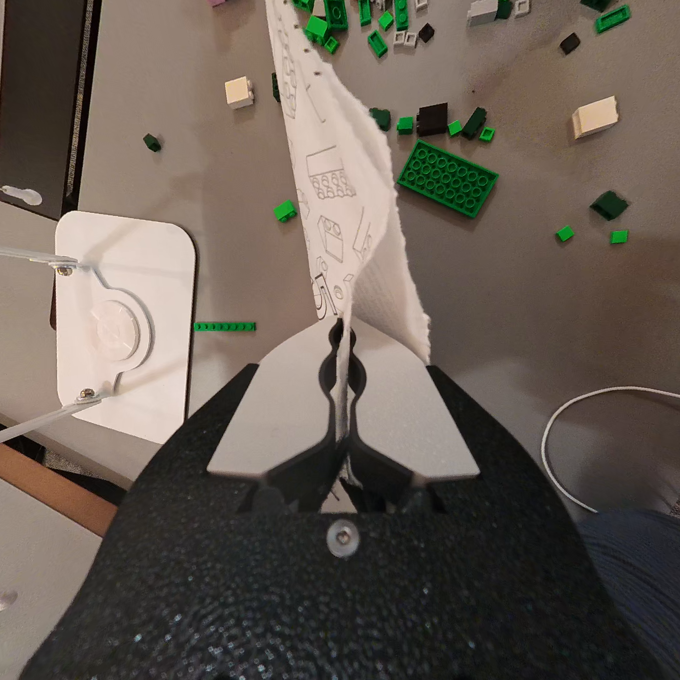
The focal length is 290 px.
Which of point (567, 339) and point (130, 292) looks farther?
point (130, 292)

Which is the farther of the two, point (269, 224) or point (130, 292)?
point (130, 292)

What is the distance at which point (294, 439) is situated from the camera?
7.1cm

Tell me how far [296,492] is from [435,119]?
0.251 m

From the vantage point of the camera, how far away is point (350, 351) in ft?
0.344

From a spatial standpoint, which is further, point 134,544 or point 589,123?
point 589,123

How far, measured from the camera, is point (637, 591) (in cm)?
14.4

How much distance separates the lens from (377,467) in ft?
0.226

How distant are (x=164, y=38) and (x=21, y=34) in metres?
0.165

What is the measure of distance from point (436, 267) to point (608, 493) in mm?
218

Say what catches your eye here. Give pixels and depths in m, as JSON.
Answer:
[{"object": "paper bag", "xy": [341, 205], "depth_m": 0.101}, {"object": "tabletop", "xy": [497, 331], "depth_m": 0.222}]

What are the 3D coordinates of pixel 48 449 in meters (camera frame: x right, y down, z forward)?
(-0.359, 0.135, 0.352)

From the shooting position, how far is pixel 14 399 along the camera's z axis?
13.89 inches

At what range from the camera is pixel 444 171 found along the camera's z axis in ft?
0.696

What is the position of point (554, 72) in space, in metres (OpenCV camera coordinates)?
(0.144, -0.180, 0.192)

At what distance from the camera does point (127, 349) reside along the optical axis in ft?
0.948

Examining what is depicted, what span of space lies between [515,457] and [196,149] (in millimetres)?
323

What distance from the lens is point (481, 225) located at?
0.704 feet
